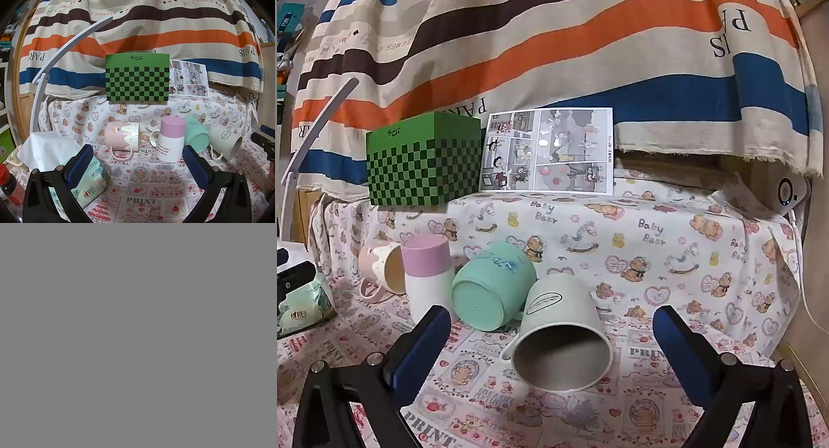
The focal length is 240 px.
* **the surface at 434,155 z-depth:** 29 centimeters.
* **the surface at 637,435 distance to camera:** 13 centimeters.
* **distance camera to the comic-strip sheet located at 548,150:** 39 centimeters.
* **farther one between the surface at 624,143 and the surface at 637,414:** The surface at 624,143.
* **the surface at 578,184 z distance from camera:** 38 centimeters.
* **distance camera to the surface at 355,309:** 26 centimeters.
* **distance camera to the surface at 633,298:** 30 centimeters.
* **point-to-point distance the comic-strip sheet located at 548,150–the surface at 637,435:** 40 centimeters.
